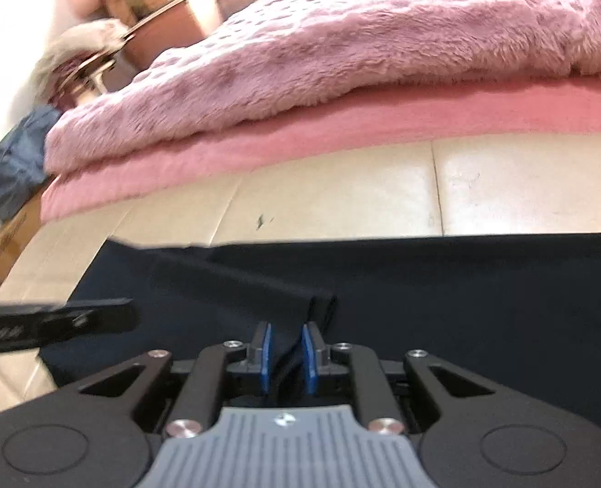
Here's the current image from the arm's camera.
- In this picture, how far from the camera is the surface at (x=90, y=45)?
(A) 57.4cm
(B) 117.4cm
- (B) 117.4cm
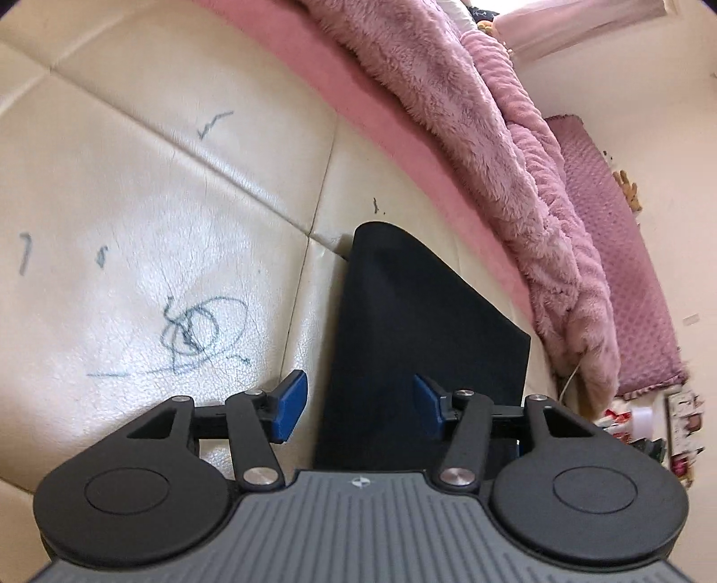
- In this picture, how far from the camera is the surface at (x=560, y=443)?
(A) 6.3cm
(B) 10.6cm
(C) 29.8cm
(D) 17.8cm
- (A) 6.3cm
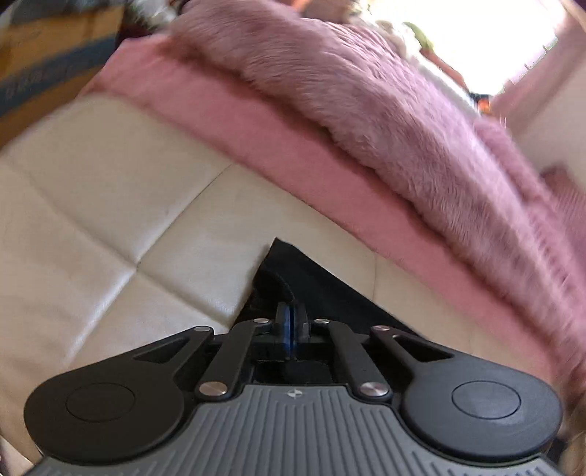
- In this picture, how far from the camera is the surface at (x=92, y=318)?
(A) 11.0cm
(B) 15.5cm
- (B) 15.5cm
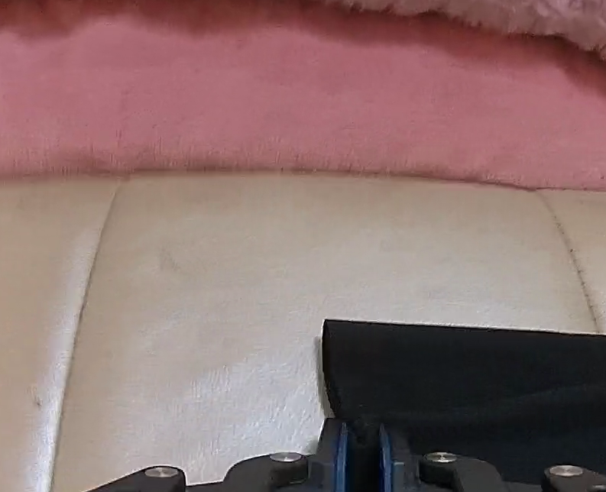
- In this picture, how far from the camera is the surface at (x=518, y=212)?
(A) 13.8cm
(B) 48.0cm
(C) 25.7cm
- (C) 25.7cm
